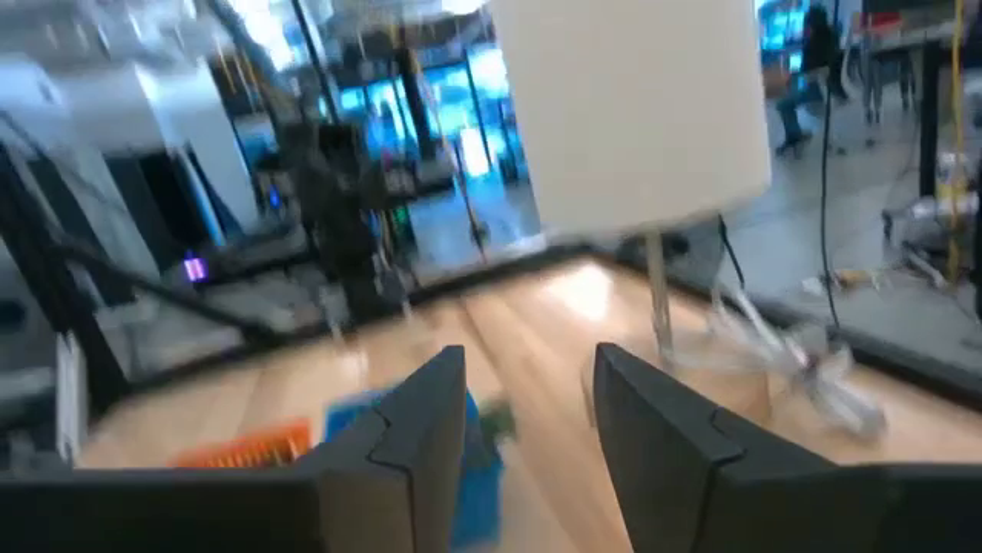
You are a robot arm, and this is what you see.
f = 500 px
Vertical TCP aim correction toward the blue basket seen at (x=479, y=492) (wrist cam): down
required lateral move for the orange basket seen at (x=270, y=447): left
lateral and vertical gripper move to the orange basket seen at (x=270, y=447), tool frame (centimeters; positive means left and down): 18.2, 20.6
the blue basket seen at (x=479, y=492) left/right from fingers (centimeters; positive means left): 1.5
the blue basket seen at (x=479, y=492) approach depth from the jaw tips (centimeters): 13.8
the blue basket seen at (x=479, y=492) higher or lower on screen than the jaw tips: lower
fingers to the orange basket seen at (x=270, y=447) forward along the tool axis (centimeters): 22.5
